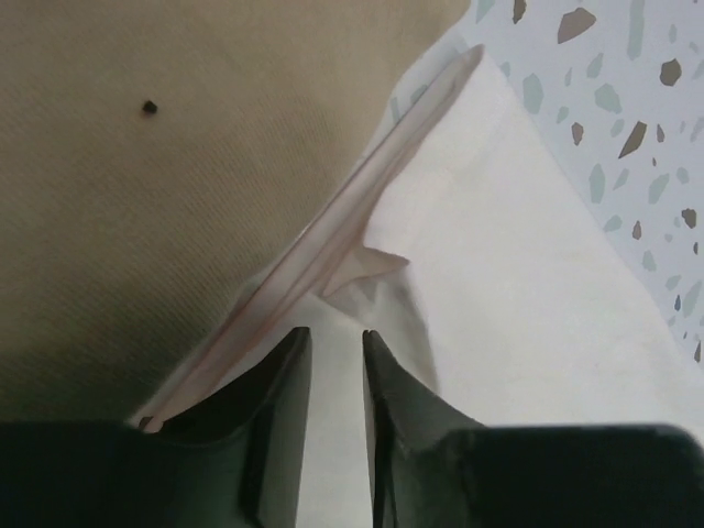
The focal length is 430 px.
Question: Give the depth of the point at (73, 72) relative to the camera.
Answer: 5.2 cm

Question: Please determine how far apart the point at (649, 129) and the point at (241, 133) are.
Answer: 25.9 cm

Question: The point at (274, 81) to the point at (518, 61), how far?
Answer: 16.7 cm

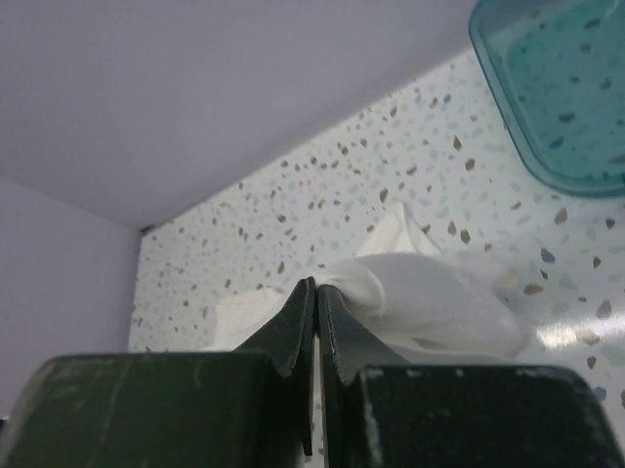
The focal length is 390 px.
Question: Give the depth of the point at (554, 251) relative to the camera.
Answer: 45.7 cm

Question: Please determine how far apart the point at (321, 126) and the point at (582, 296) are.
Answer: 53.9 cm

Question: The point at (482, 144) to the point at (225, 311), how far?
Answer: 54.5 cm

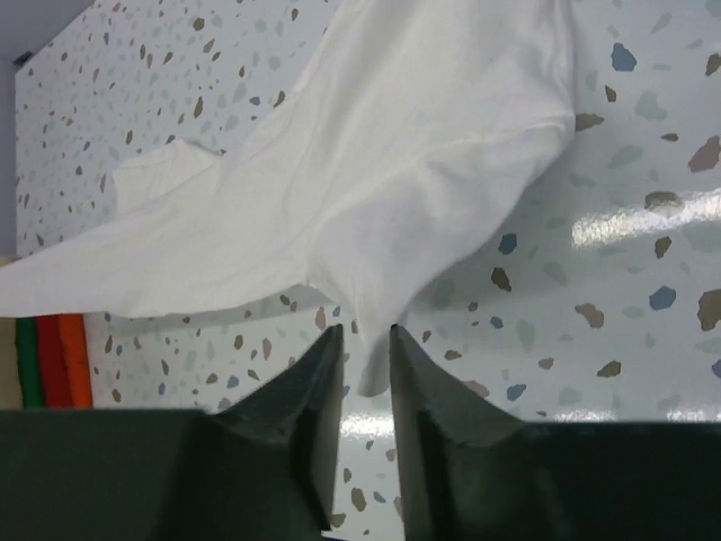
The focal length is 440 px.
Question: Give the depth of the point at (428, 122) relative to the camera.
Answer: 31.6 cm

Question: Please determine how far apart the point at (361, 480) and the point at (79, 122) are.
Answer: 64.7 cm

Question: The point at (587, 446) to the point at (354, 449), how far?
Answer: 36.8 cm

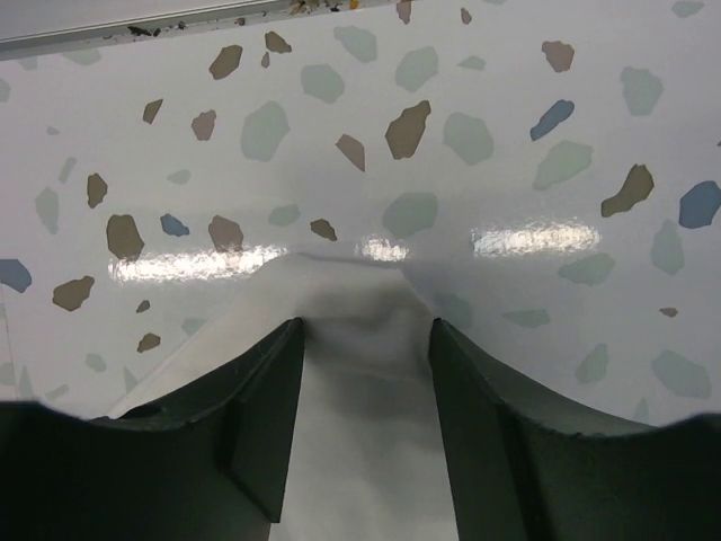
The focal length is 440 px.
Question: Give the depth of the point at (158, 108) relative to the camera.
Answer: 15.6 cm

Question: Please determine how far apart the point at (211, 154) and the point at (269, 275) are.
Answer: 4.7 cm

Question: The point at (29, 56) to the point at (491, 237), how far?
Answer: 18.0 cm

